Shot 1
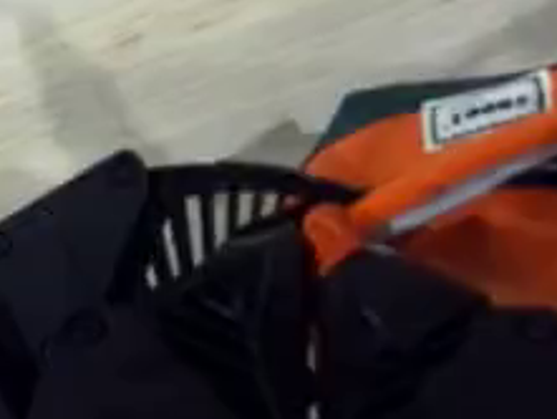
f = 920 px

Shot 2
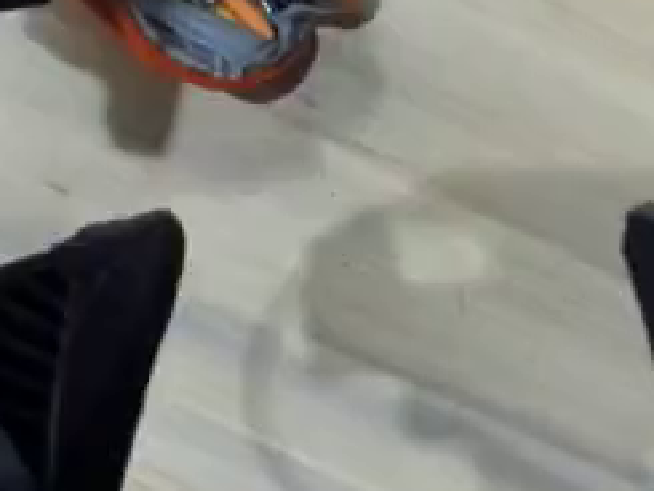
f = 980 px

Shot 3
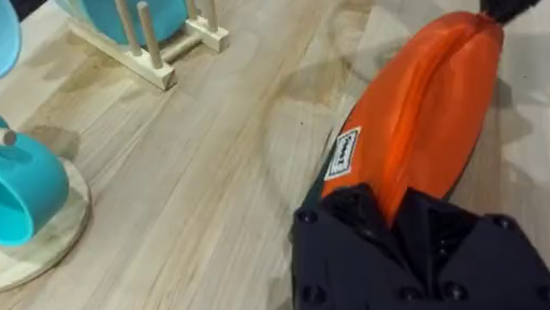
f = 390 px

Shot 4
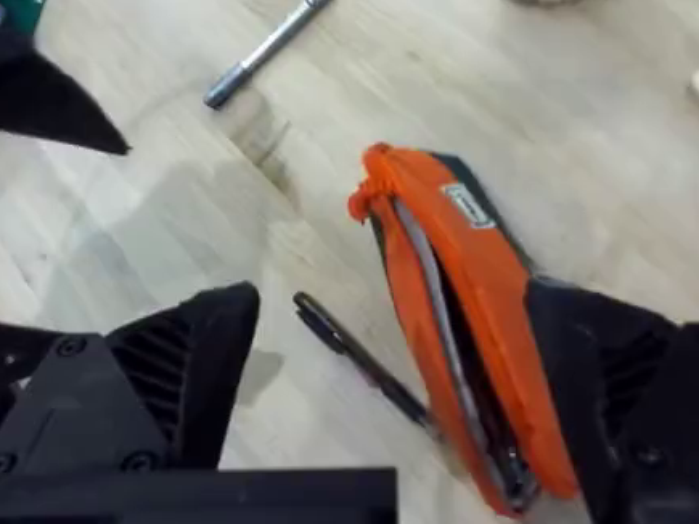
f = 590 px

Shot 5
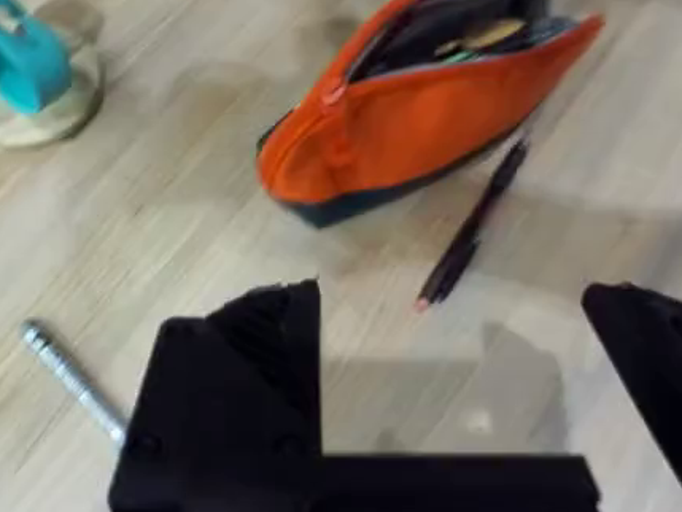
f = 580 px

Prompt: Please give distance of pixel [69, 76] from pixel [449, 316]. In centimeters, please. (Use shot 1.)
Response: 24.9

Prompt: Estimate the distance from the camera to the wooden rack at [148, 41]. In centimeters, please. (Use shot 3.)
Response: 31.0

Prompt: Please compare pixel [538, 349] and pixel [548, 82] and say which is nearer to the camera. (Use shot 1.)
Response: pixel [538, 349]

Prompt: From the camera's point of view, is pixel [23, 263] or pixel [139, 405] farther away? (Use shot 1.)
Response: pixel [23, 263]

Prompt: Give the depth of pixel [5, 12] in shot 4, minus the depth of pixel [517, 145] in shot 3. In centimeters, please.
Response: 29.5

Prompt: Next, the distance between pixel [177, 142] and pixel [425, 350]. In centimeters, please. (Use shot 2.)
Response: 15.7

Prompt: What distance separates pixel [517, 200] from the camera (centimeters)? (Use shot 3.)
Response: 28.5

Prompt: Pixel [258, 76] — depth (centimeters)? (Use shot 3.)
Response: 35.3

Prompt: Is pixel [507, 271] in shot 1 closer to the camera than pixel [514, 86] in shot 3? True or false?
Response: True

